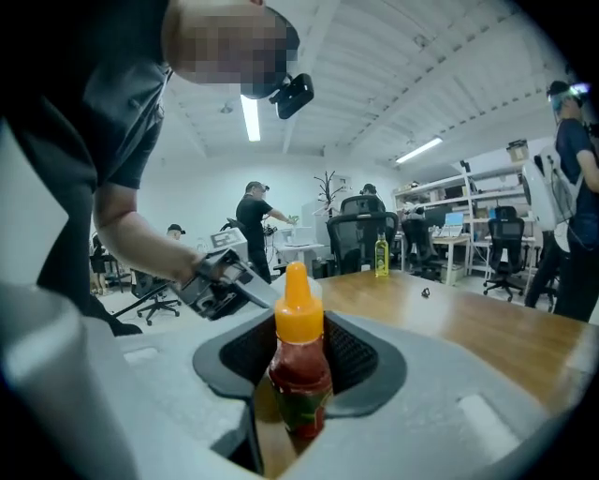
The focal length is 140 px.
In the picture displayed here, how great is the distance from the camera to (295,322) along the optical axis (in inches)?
3.12

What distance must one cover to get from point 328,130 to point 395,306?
3239mm

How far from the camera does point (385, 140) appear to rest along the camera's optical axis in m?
2.540

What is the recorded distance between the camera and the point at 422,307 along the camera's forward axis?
0.879ft

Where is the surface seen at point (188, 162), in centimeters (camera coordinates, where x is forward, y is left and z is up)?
(248.0, 255.6, 178.9)

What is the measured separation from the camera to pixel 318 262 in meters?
2.214

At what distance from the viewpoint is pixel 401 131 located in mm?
2059

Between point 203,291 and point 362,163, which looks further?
point 362,163

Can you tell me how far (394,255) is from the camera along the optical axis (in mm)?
3031

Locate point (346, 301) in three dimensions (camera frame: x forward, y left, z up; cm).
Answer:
(37.3, -12.9, -17.0)

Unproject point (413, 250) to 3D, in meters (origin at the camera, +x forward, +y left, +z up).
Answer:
(1.939, -1.814, -0.153)

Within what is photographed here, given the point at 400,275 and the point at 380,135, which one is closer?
the point at 400,275

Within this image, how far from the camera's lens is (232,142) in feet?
8.242

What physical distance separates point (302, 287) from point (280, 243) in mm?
2159

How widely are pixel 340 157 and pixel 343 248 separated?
2.931 meters

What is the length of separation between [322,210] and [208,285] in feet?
5.904

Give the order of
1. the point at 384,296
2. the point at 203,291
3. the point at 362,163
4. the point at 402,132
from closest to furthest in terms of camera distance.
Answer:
the point at 203,291, the point at 384,296, the point at 402,132, the point at 362,163

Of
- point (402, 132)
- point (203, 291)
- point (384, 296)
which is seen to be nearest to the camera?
point (203, 291)

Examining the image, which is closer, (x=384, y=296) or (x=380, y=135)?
(x=384, y=296)

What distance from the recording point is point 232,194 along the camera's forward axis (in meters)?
2.704

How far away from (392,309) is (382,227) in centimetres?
76.4

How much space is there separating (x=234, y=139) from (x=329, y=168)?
216.4 centimetres

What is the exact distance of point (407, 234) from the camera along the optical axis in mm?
2026
